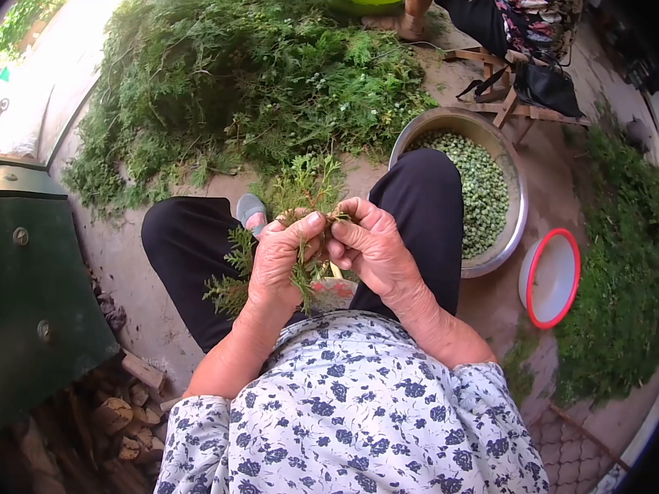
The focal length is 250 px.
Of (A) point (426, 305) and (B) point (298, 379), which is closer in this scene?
(B) point (298, 379)

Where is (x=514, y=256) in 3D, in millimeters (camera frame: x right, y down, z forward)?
(697, 36, 765)

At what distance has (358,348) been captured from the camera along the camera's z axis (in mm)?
268

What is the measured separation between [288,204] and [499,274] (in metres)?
0.782

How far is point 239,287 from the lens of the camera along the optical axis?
0.883 ft

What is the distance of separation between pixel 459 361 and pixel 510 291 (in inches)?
29.12

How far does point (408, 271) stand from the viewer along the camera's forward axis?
259 mm

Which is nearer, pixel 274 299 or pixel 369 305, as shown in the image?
pixel 274 299

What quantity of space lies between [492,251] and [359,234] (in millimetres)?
598

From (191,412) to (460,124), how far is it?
905mm

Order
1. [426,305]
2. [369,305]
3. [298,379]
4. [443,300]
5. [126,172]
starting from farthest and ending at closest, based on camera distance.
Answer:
[126,172] > [369,305] > [443,300] > [426,305] > [298,379]

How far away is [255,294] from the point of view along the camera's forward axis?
25.4 centimetres

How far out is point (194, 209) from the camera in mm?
334

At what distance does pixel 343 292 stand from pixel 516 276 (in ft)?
2.509

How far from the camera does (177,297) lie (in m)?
0.330

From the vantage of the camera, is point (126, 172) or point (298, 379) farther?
point (126, 172)

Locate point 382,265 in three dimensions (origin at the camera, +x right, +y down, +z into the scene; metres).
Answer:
(0.055, 0.019, 0.259)

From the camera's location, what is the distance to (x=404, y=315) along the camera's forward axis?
0.948ft

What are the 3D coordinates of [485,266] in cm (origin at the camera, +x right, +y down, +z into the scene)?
(43.6, 5.4, 61.0)

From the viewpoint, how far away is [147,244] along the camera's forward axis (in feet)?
1.014

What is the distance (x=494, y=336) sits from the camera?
79.0cm

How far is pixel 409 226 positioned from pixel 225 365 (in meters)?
0.298

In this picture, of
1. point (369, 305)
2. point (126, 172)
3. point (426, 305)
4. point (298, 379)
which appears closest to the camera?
point (298, 379)
